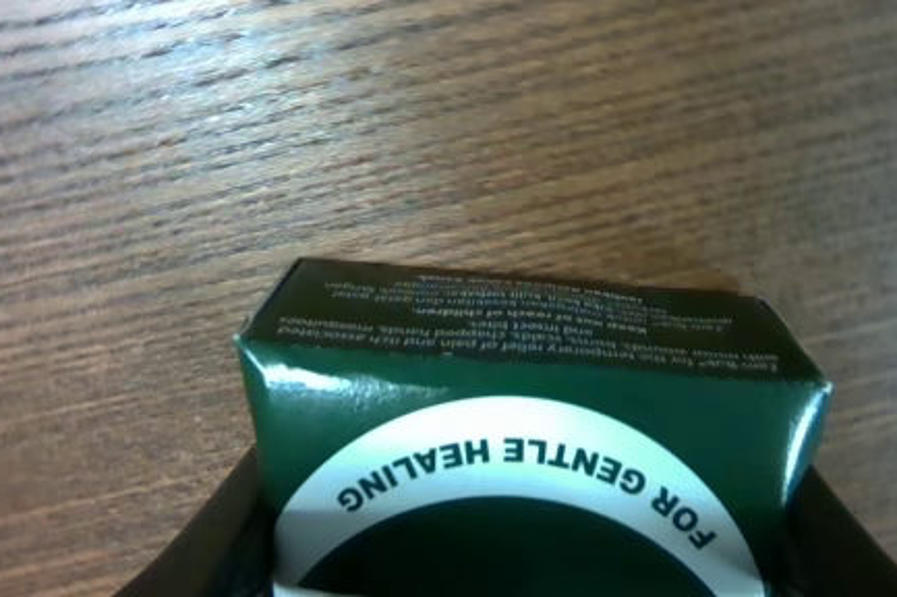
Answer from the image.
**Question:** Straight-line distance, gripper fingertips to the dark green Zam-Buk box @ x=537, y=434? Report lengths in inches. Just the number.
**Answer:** 1.2

